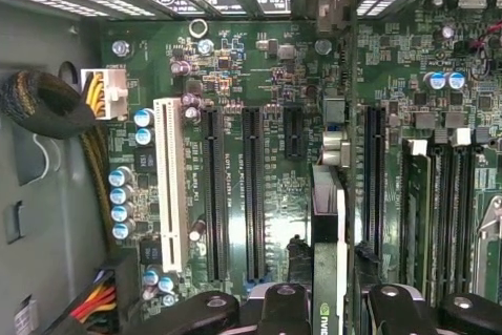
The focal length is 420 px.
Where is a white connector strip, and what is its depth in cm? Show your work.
Location: (166, 108)
Edges: (166, 98), (176, 271)
Apparent size = √((176 − 166)² + (271 − 98)²) = 173 px
Real size ≈ 8.6 cm
Distance = focal length × real size / apparent size = 420 × 8.6 / 173 = 20.9 cm
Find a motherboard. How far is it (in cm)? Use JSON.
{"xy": [481, 162], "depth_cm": 21.6}
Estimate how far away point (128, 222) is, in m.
0.210
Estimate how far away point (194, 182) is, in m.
0.212
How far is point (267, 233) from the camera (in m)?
0.217
